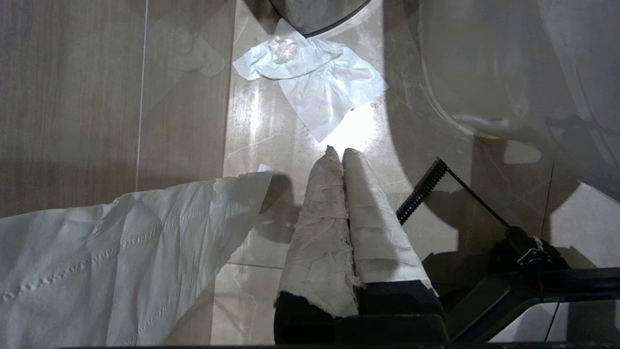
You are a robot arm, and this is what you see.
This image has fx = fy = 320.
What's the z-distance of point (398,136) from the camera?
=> Approximately 57.4 cm
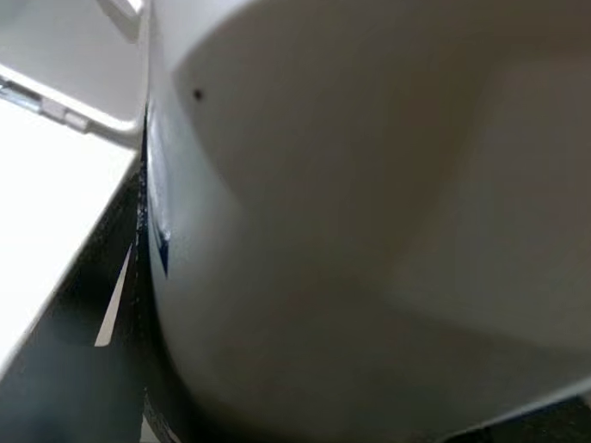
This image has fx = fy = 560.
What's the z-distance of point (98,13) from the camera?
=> Approximately 34.5 cm
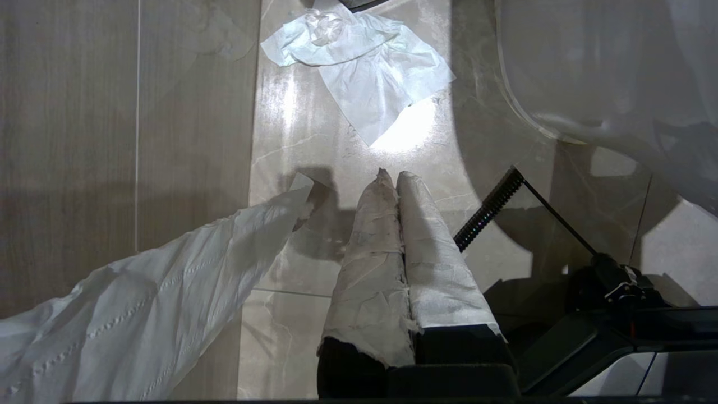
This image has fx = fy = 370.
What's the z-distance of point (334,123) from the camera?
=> Approximately 53.8 cm
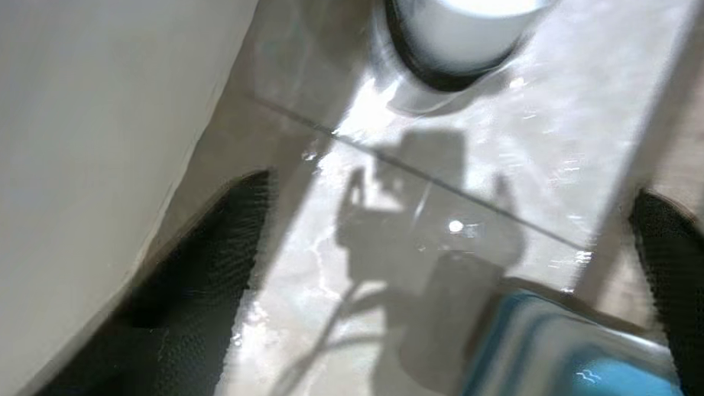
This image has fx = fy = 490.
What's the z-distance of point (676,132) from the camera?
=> Approximately 37.7 cm
